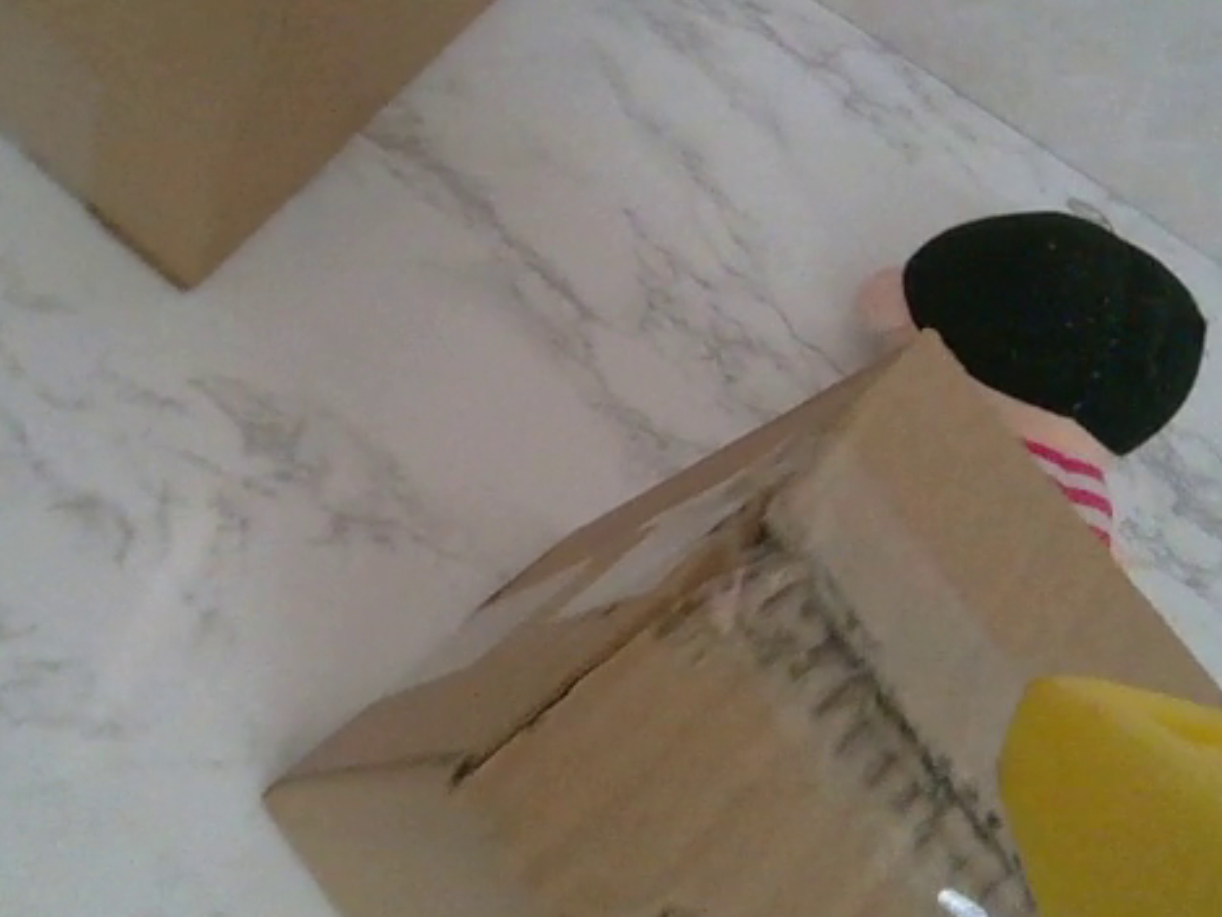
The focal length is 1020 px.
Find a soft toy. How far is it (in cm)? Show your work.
Pixel: (1072, 326)
Edges: (947, 232), (1160, 428)
Size in the image = √((1160 - 947)² + (428 - 232)²) = 289 px
Physical size ≈ 10.2 cm
Depth = focal length × physical size / size in the image = 1020 × 10.2 / 289 = 36.0 cm
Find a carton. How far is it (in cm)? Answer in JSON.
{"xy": [683, 801], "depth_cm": 14.7}
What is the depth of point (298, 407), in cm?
32.4
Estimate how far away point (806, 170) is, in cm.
45.6
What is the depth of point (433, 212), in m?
0.37
